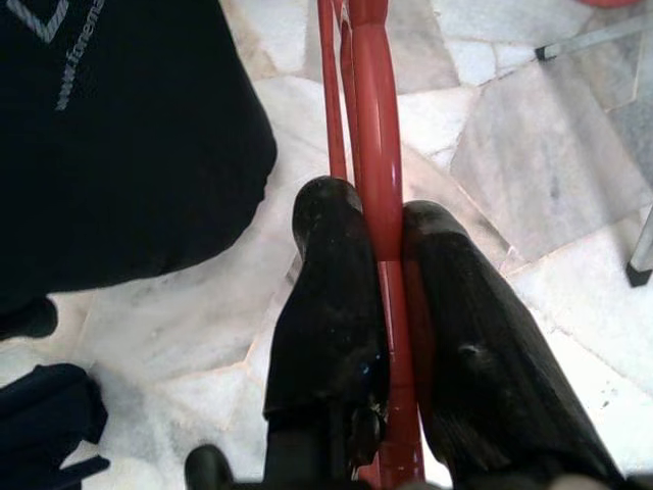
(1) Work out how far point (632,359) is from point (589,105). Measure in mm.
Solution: 419
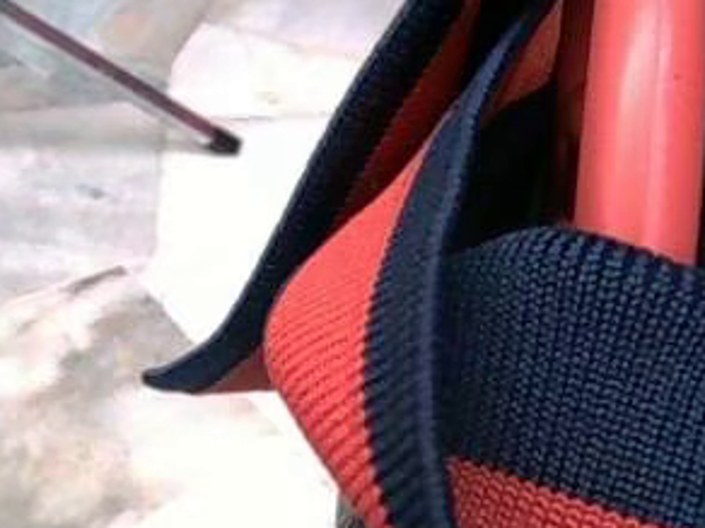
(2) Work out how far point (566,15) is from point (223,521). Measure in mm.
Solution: 890
